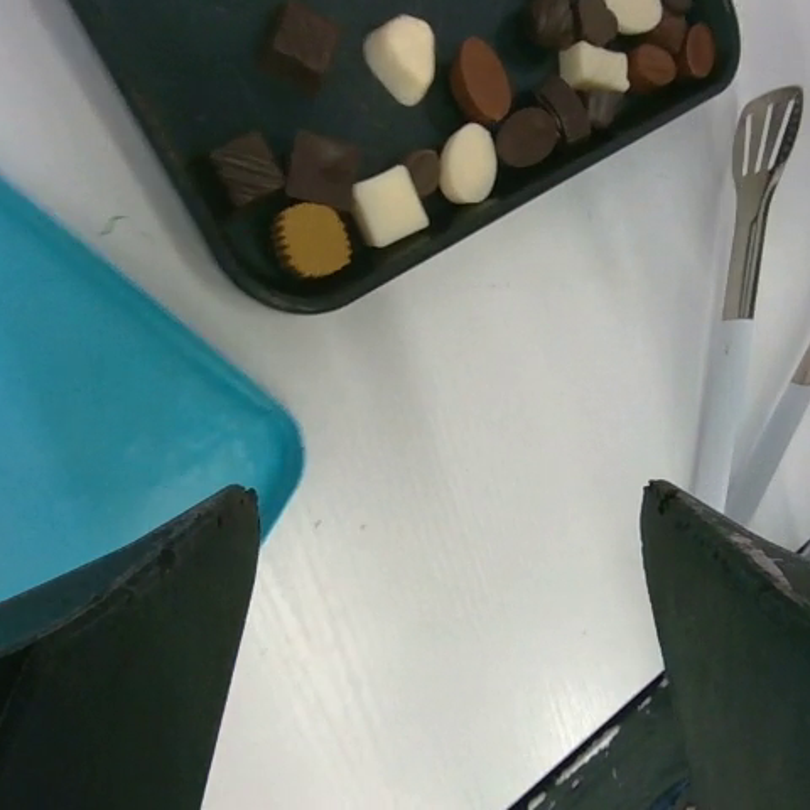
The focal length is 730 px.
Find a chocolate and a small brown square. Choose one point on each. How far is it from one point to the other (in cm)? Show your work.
Chocolate: at (243, 161), depth ≈ 26.8 cm
Small brown square: at (304, 37), depth ≈ 28.2 cm
Offset across the image ≈ 5.6 cm
Depth offset = 28.2 - 26.8 = 1.4 cm
Straight-line distance = √(offset across the image² + depth offset²) = √(5.6² + 1.4²) = 5.8 cm
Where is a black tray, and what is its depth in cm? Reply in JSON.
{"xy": [179, 46], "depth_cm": 27.0}
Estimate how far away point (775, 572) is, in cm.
9.5
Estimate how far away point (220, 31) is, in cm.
27.8
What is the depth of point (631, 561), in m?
0.40
